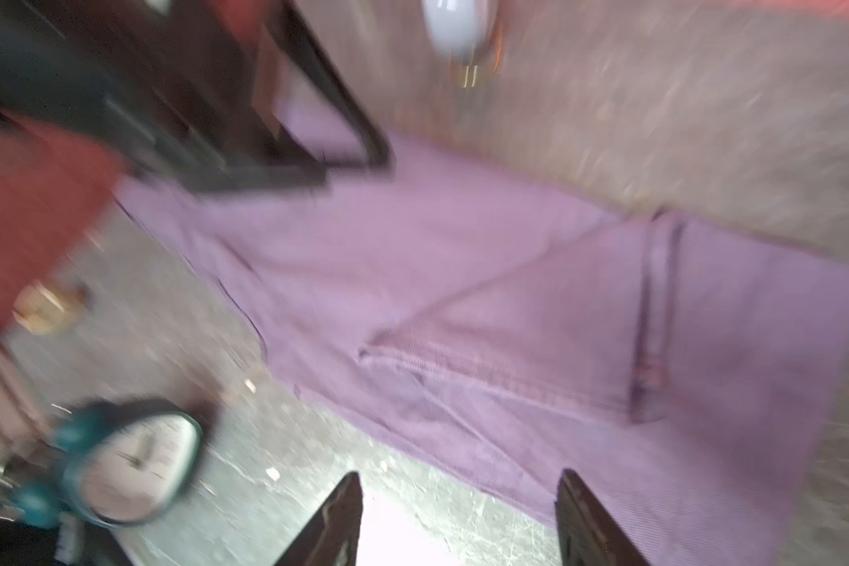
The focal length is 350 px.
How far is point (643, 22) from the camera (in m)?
0.358
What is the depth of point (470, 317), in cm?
28.5
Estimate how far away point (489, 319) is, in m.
0.283
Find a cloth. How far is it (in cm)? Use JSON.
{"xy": [523, 333], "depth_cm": 27.7}
